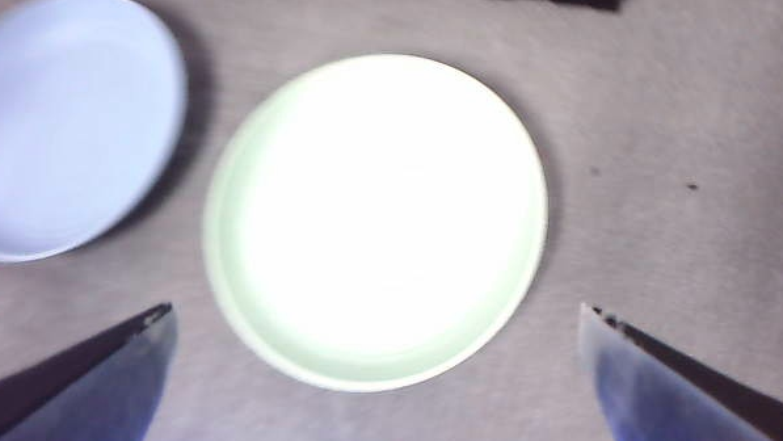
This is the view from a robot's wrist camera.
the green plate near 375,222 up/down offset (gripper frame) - 7 cm down.
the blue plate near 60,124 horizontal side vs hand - Left.
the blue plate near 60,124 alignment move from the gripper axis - 24 cm left and 3 cm down.
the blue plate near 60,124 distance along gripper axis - 31 cm.
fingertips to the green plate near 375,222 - 23 cm.
